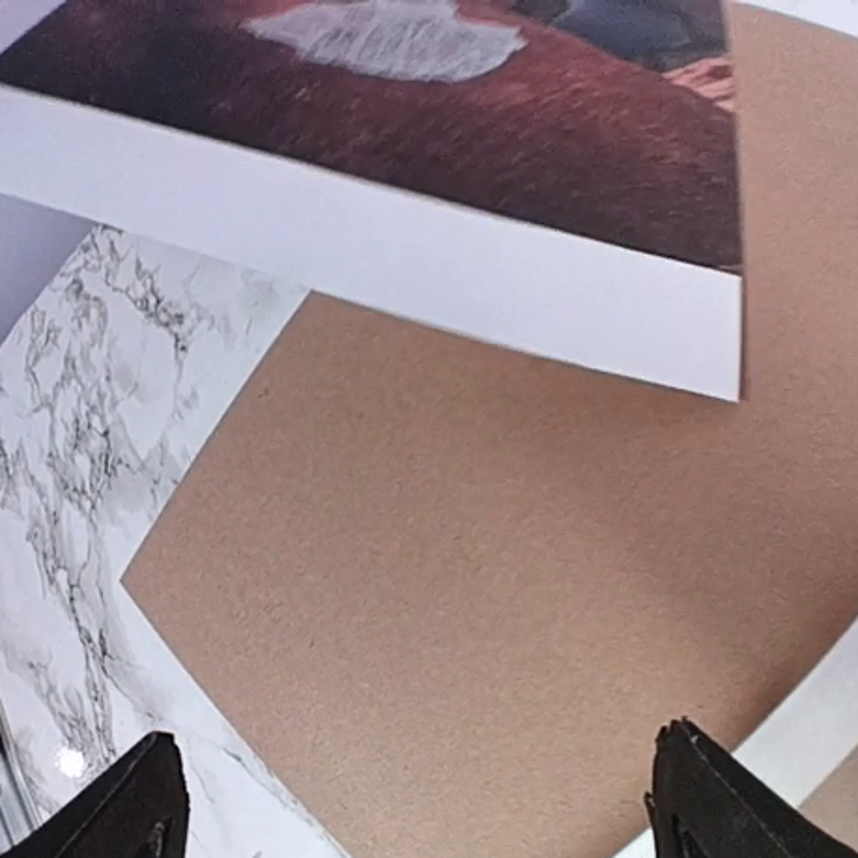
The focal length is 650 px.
Q: The matte brown board at 449,565: still ahead of the fingertips after they advance 10 in in the direction they face? Reply YES or NO.
A: NO
Q: do i go right to grab the matte brown board at 449,565? Reply YES or NO.
A: YES
